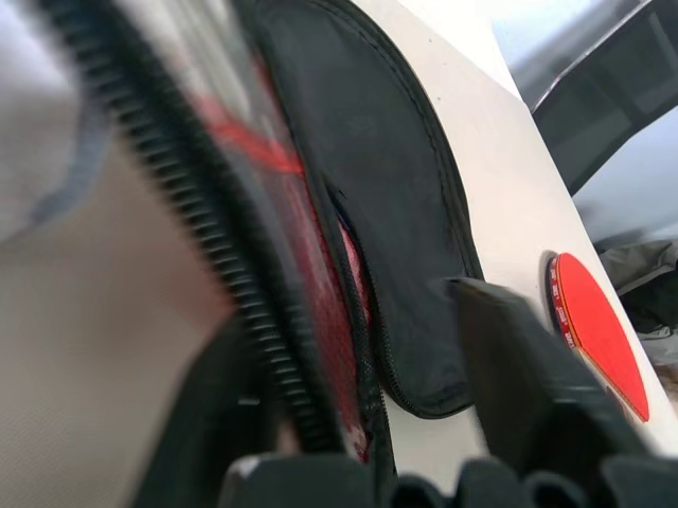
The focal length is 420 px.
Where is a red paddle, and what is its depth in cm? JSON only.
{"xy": [583, 312], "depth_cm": 38.5}
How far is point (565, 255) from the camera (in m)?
0.419
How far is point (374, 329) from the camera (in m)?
0.188
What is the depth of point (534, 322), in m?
0.079
